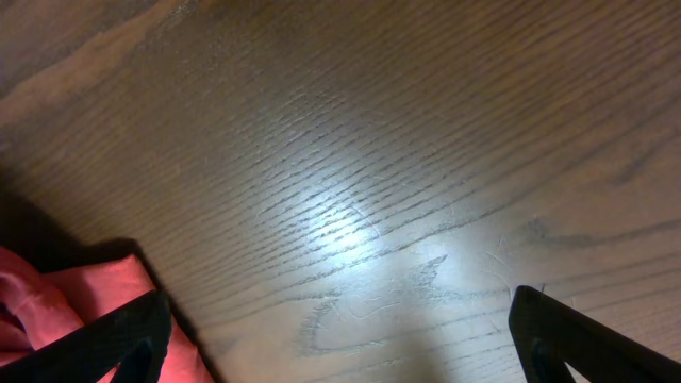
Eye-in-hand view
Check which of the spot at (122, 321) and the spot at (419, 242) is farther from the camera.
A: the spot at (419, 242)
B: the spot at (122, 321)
A
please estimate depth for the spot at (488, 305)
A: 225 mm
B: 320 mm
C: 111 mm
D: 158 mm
A
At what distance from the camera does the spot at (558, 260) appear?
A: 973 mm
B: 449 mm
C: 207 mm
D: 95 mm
C
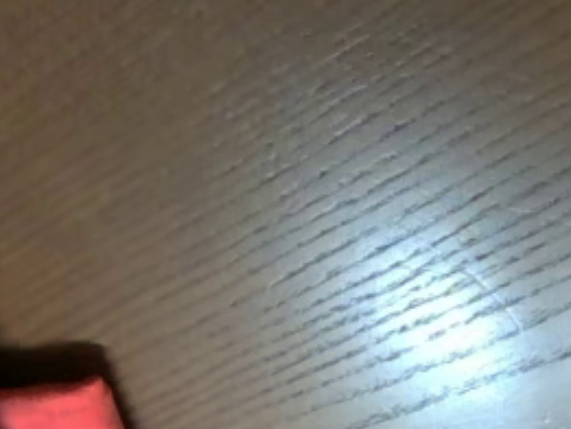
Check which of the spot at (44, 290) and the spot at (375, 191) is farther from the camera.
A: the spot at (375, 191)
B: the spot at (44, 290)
B
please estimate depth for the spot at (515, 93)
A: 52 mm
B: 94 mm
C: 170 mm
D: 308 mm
C
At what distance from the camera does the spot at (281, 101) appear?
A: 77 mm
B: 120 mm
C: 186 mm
C
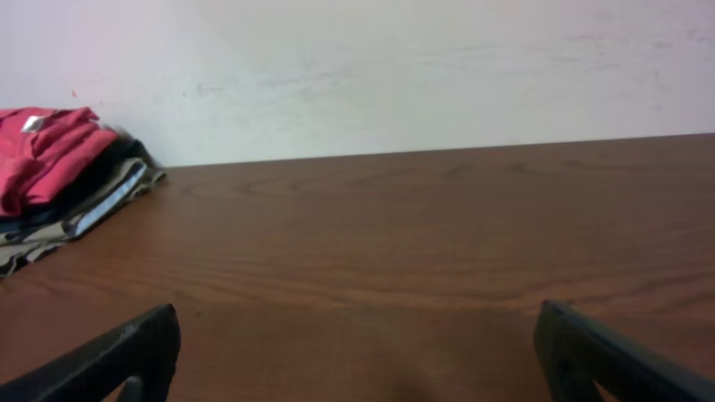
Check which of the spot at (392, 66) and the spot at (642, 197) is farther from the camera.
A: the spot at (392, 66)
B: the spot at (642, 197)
A
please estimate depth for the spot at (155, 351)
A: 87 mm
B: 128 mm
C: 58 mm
A
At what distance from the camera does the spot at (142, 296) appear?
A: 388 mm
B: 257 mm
A
